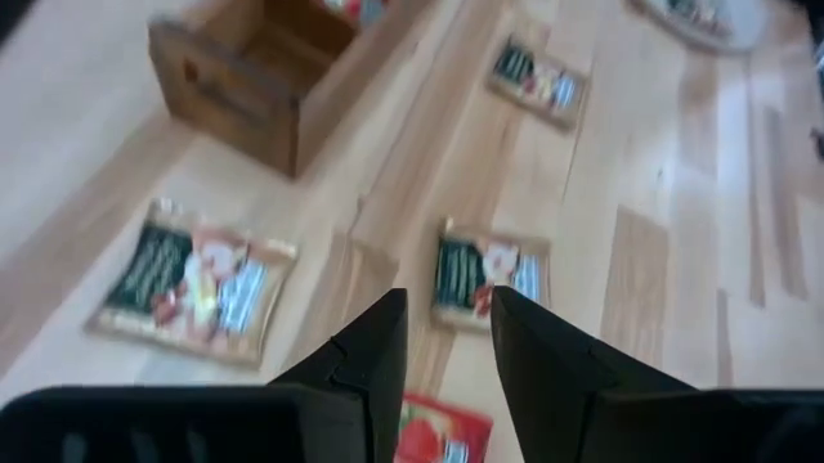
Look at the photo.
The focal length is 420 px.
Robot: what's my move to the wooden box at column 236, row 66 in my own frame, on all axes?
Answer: 0.088 meters to the left, then 0.063 meters up, then 0.098 meters forward.
